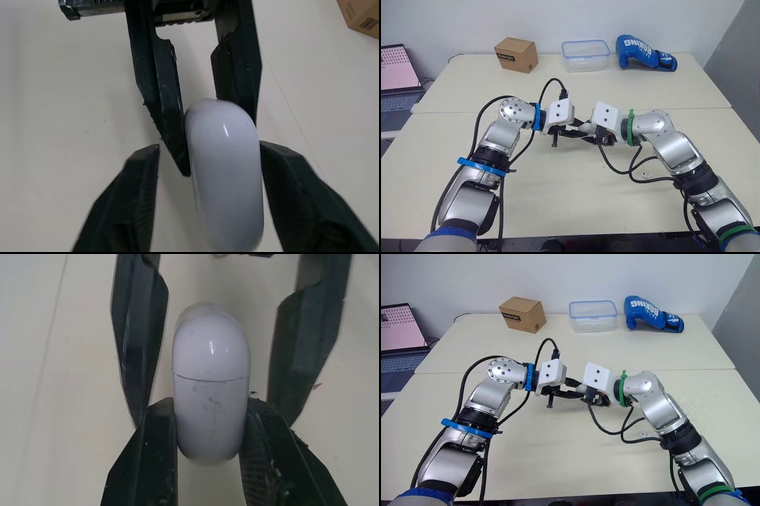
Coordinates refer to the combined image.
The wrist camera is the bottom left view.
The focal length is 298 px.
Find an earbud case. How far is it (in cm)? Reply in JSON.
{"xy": [211, 389], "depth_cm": 7.4}
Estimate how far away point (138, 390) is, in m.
0.096
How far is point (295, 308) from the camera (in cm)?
9.7
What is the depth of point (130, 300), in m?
0.093
